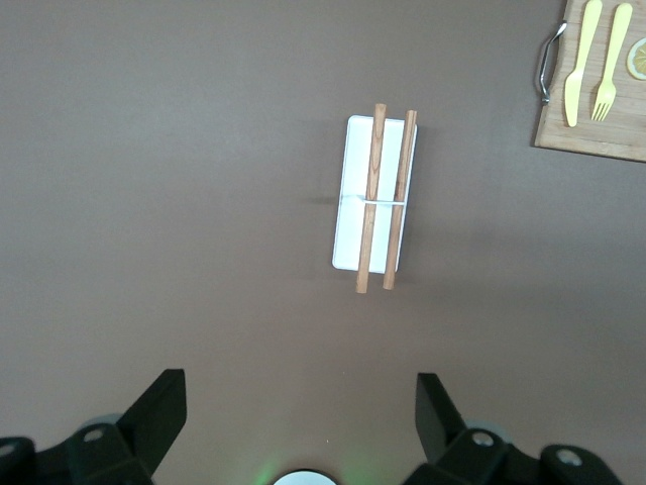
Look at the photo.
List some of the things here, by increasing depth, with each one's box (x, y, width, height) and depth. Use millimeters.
- wooden stick: [356, 104, 31, 189]; 476 mm
- wooden stick: [383, 110, 34, 180]; 510 mm
- yellow fork: [593, 3, 40, 118]; 573 mm
- yellow knife: [564, 0, 39, 126]; 583 mm
- wooden cutting board: [535, 0, 111, 162]; 589 mm
- white rectangular tray: [332, 115, 81, 159]; 615 mm

